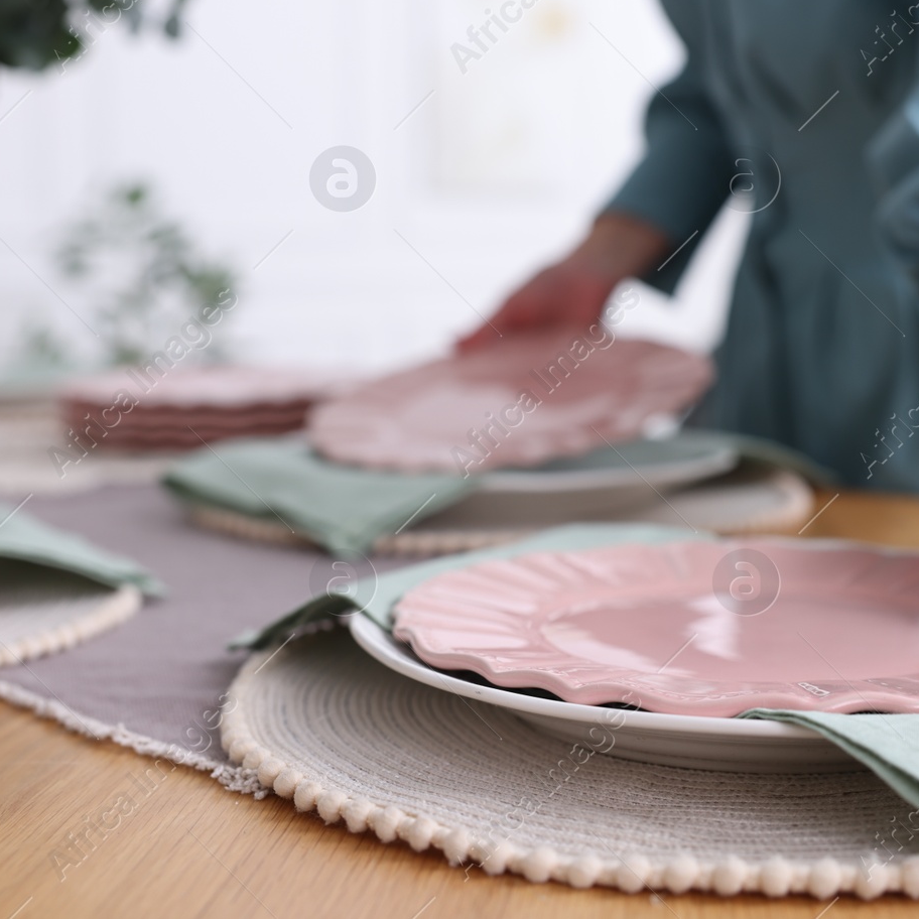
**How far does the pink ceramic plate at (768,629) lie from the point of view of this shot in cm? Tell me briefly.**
The pink ceramic plate at (768,629) has a depth from the camera of 60.1 cm.

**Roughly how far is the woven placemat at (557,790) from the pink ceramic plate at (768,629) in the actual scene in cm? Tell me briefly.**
From the woven placemat at (557,790) to the pink ceramic plate at (768,629) it is 11.8 cm.

